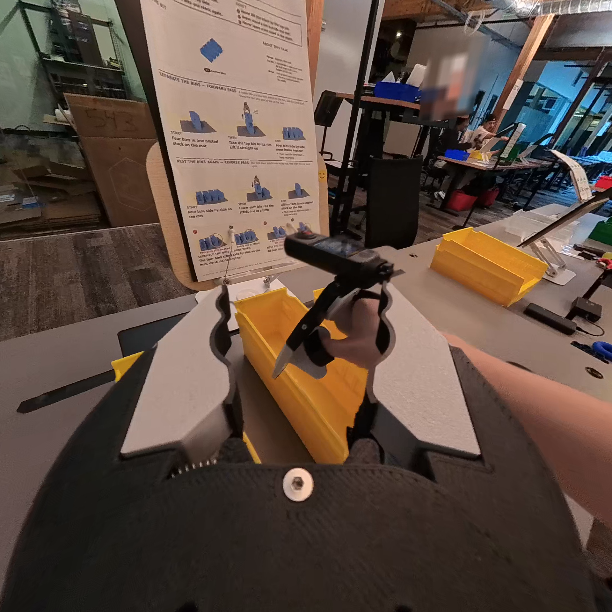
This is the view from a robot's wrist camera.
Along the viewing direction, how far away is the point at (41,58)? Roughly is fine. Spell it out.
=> Thirteen feet.
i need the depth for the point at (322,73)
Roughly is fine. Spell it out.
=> Fourteen feet.
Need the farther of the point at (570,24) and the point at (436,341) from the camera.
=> The point at (570,24).
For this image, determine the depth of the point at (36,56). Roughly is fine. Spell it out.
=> Thirteen feet.
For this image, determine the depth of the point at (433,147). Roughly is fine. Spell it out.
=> Fourteen feet.
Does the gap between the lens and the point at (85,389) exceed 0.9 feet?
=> Yes.
